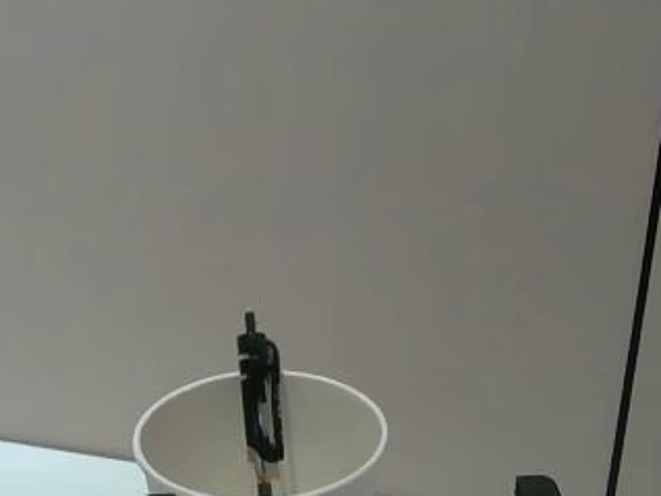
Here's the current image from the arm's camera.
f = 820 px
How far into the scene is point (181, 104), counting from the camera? about 385 mm
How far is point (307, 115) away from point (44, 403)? about 237 mm
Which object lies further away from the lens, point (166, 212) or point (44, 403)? point (44, 403)
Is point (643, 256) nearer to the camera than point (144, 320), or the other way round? point (643, 256)
